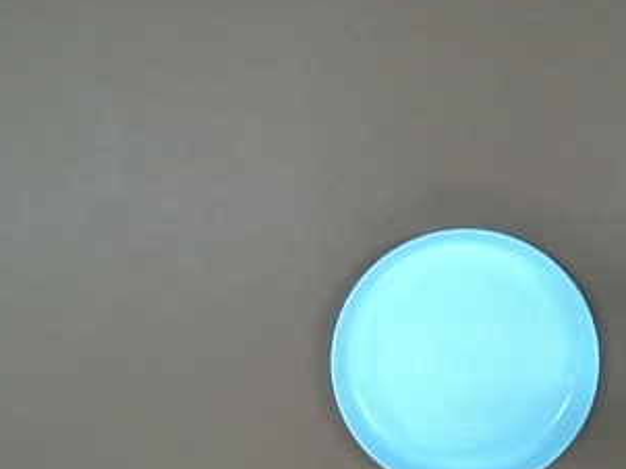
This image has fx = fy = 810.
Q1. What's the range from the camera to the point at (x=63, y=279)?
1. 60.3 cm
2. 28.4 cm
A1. 1. 60.3 cm

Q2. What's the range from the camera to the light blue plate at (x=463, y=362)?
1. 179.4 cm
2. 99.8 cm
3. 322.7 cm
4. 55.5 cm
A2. 4. 55.5 cm

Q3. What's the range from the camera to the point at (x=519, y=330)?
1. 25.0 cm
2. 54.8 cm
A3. 2. 54.8 cm

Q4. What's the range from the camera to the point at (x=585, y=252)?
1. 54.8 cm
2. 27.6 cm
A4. 1. 54.8 cm

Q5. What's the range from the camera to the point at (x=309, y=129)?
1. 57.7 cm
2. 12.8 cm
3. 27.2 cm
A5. 1. 57.7 cm

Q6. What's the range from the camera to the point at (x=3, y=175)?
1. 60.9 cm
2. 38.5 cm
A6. 1. 60.9 cm

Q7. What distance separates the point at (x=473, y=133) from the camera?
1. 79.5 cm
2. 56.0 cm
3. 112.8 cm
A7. 2. 56.0 cm

